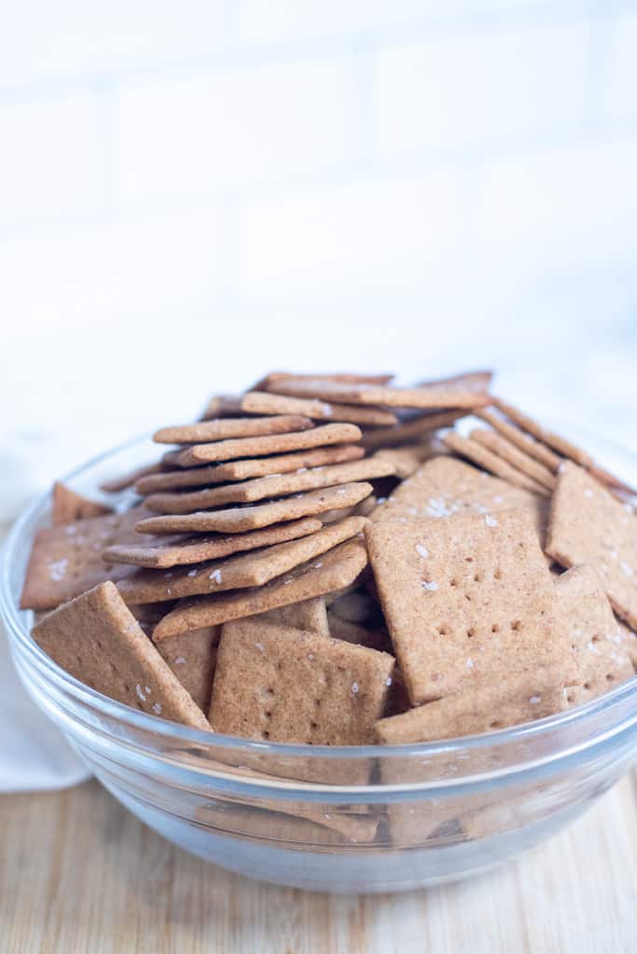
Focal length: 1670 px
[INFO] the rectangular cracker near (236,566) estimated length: 52 millimetres.
